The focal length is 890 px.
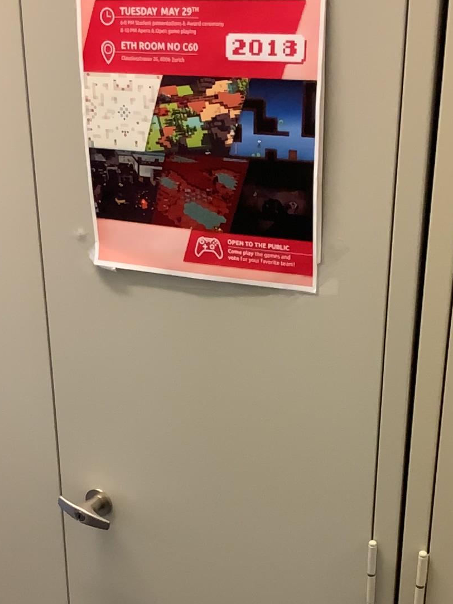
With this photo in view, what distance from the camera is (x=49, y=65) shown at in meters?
1.10

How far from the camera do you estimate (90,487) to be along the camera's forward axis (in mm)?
1243

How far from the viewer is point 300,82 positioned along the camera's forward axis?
95 cm

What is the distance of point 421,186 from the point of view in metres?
0.93

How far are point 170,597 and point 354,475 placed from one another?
36 cm

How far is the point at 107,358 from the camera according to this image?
1179mm

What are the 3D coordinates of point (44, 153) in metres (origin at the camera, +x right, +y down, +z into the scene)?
(-0.22, -0.18, 1.14)

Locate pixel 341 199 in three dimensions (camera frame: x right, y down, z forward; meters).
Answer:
(0.13, -0.11, 0.98)

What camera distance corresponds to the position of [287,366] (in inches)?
41.7

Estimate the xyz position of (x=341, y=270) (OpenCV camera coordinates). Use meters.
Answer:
(0.13, -0.04, 1.00)

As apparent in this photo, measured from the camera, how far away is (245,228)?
1033 mm

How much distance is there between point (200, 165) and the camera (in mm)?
1036

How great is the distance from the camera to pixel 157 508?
1205 millimetres

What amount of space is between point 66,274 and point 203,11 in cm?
38
